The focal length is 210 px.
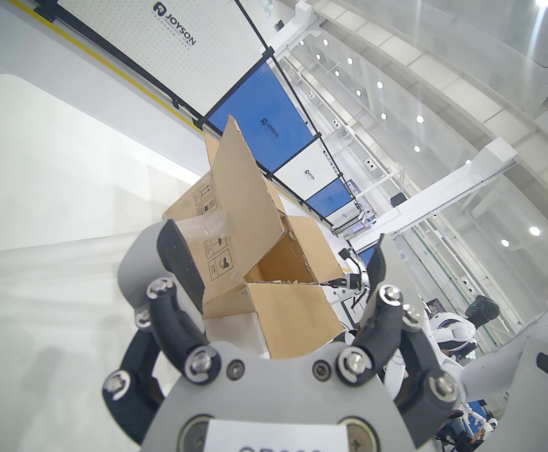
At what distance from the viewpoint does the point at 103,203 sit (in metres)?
0.349

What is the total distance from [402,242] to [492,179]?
3.010 m

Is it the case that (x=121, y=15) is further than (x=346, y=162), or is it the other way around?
(x=346, y=162)

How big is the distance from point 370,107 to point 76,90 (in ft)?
26.238

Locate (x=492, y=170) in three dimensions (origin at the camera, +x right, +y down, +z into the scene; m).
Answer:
(5.577, -1.460, 4.944)

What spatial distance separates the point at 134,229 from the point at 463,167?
7.490 m

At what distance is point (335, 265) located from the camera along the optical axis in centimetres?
58.8

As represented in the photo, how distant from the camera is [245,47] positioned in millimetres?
1947

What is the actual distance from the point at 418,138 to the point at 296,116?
5484 mm

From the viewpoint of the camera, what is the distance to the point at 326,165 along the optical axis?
386.0cm

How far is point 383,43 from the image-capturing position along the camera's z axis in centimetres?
584.0

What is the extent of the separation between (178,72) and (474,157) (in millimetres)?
7380

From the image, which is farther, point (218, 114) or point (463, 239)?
point (463, 239)

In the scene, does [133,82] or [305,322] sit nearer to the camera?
[305,322]

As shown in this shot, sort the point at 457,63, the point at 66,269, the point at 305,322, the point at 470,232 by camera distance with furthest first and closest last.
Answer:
1. the point at 470,232
2. the point at 457,63
3. the point at 305,322
4. the point at 66,269

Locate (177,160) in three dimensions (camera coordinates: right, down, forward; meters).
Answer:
(-0.875, -0.564, 1.725)

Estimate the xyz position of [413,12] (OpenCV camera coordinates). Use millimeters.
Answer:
(3756, -5985, 5052)

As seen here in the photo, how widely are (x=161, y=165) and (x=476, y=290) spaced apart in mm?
8319

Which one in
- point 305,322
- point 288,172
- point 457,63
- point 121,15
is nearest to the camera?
point 305,322

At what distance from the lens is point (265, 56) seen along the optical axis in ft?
6.799

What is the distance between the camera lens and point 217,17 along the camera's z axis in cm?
168.7

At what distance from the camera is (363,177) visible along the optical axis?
6.708 meters

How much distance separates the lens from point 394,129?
669.1 centimetres
